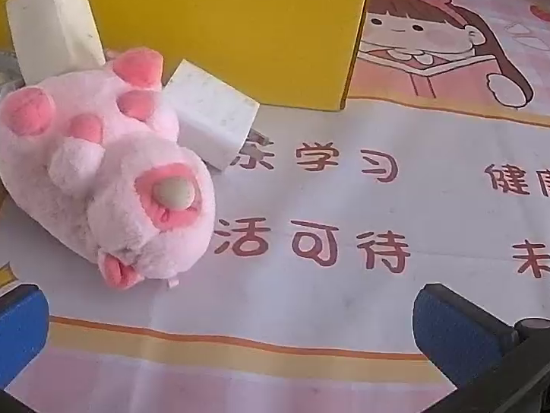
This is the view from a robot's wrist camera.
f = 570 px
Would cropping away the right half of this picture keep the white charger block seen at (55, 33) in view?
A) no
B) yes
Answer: B) yes
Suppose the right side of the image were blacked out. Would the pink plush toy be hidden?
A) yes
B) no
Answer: B) no
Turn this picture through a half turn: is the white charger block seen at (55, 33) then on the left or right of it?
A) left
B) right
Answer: B) right
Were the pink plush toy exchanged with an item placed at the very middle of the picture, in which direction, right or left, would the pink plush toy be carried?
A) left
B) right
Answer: B) right
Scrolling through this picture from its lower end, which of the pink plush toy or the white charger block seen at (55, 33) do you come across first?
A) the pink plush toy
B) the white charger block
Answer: A) the pink plush toy
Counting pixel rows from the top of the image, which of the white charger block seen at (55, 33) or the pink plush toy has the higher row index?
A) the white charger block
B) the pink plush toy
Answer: B) the pink plush toy
